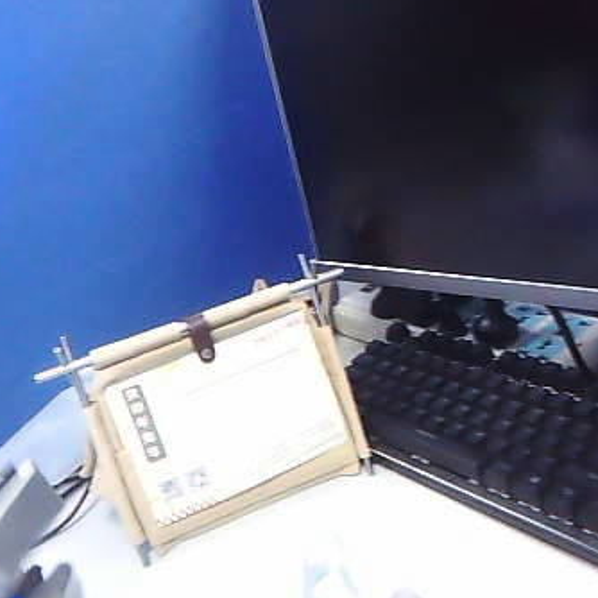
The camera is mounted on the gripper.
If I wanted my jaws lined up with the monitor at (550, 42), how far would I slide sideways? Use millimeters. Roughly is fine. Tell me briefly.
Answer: About 163mm right.
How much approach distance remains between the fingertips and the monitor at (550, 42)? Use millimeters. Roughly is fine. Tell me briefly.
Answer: 406mm along the approach axis.
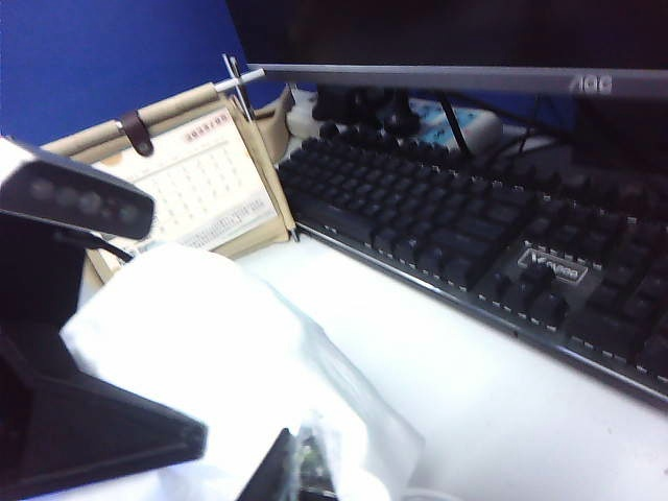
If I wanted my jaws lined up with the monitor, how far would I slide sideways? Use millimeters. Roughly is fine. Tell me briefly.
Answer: About 142mm right.
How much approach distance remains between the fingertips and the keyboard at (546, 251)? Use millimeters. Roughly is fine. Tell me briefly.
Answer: 220mm along the approach axis.
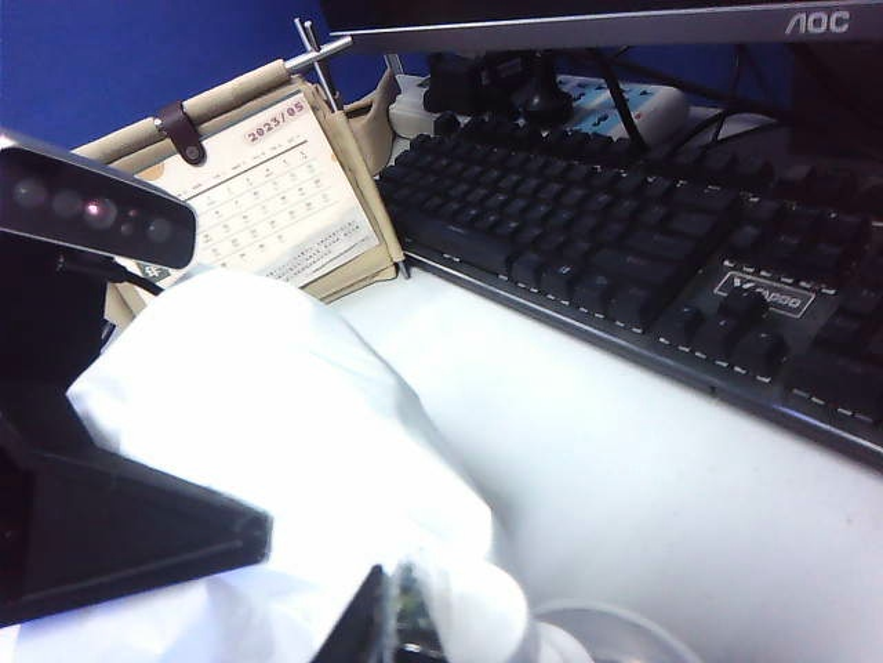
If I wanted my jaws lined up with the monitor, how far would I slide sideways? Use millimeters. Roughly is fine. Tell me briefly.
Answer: About 40mm left.
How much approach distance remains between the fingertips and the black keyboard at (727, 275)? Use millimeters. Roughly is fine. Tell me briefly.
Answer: 221mm along the approach axis.
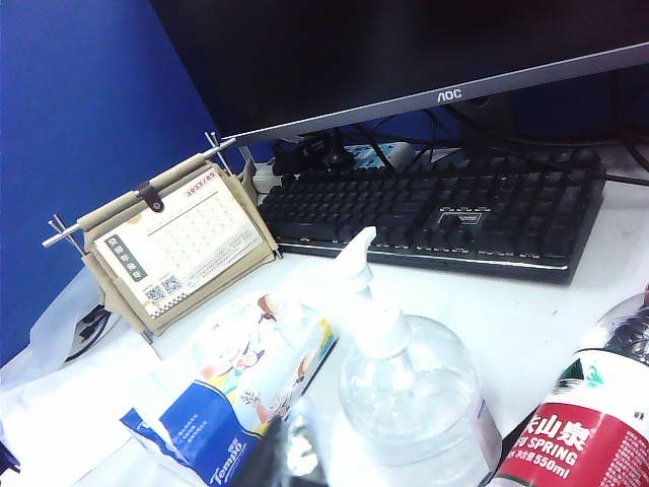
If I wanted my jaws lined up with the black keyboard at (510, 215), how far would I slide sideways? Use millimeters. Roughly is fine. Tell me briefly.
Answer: About 161mm right.
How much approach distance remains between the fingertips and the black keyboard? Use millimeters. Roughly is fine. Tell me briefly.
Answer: 301mm along the approach axis.
